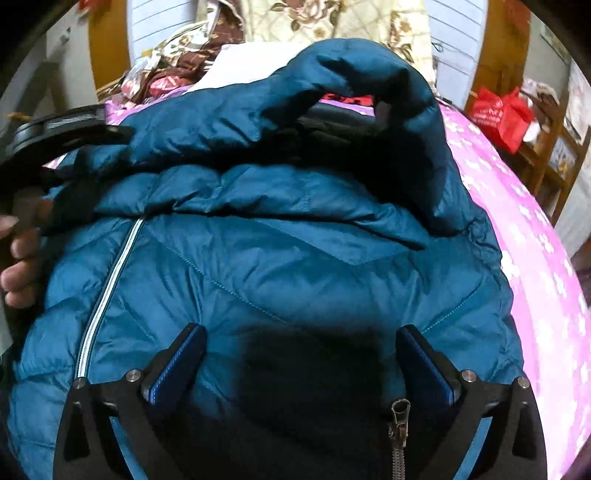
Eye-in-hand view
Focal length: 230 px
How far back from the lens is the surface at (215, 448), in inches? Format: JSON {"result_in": 2.6}
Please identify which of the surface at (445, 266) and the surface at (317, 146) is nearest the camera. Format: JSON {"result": "surface at (445, 266)"}
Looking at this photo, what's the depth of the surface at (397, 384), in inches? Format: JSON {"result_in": 3.5}
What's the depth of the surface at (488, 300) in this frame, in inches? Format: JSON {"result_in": 4.2}
